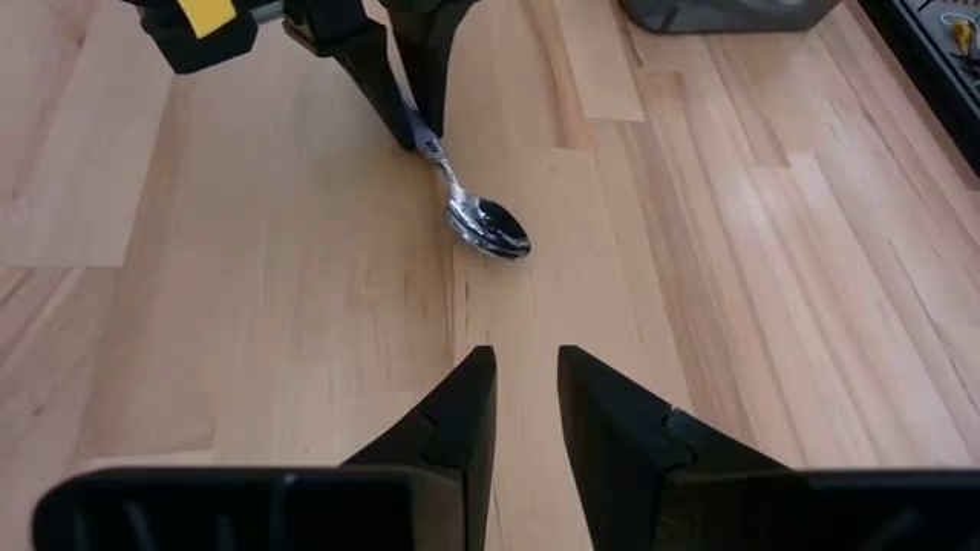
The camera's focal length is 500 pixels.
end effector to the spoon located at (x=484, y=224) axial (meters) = 0.14
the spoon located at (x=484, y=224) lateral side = left
